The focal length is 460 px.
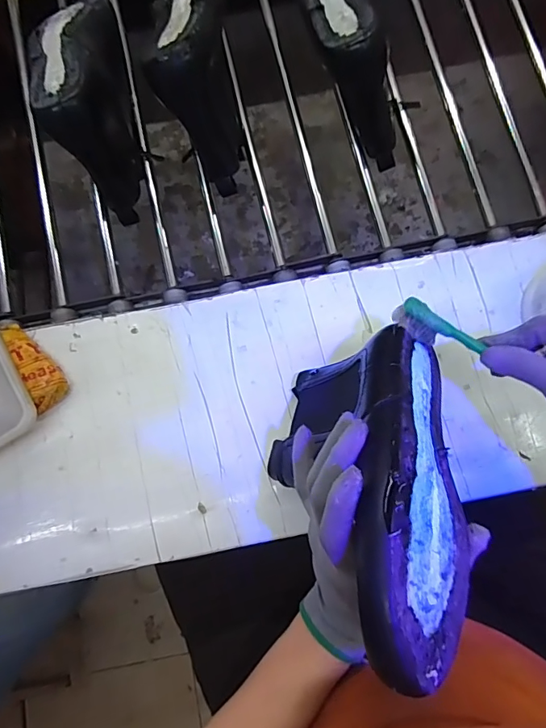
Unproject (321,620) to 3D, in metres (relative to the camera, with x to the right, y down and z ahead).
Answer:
(0.033, 0.177, 0.313)

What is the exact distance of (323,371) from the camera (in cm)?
40.2

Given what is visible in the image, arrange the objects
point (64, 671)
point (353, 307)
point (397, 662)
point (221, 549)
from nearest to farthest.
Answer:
point (397, 662) → point (221, 549) → point (353, 307) → point (64, 671)

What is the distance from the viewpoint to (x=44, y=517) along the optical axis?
0.41m

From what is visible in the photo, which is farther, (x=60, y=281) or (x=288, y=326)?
(x=60, y=281)

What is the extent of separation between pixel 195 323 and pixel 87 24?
326 mm

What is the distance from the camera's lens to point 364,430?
0.871 feet

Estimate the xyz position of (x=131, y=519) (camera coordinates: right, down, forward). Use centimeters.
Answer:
(-12.4, 13.7, 40.5)

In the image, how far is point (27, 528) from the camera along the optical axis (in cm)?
40.6

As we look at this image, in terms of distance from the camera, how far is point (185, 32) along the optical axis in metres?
0.42

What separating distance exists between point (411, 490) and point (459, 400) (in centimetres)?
20.9

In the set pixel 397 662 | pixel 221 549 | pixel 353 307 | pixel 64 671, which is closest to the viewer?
pixel 397 662

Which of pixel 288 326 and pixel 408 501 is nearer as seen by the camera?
pixel 408 501

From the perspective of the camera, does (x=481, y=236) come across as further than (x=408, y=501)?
Yes

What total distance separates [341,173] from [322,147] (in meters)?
0.05

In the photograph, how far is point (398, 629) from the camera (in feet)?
0.69

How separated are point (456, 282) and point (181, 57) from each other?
0.32 m

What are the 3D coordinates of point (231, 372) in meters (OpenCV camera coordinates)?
(-0.039, 0.008, 0.436)

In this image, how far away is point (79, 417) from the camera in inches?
16.85

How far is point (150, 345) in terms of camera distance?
441 millimetres

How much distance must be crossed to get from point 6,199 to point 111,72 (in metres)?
0.18

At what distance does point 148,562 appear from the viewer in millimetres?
399

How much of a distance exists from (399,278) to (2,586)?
1.486 feet
